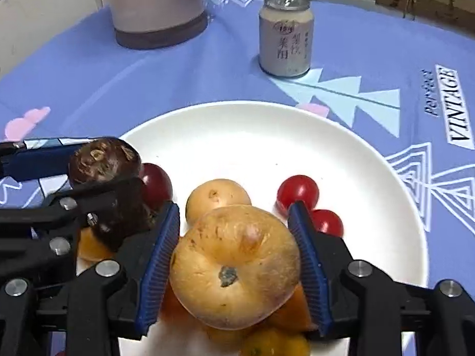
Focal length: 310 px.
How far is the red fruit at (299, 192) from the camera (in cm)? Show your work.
Physical size: about 3.1 cm
Opposite edges: (276, 199), (318, 188)
Apparent size = sqrt((318 - 276)^2 + (199 - 188)^2) = 43 px
Depth = focal length * physical size / apparent size = 310 * 3.1 / 43 = 22.3 cm
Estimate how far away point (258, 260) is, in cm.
9.4
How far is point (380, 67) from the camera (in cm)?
38.7
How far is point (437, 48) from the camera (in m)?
0.426
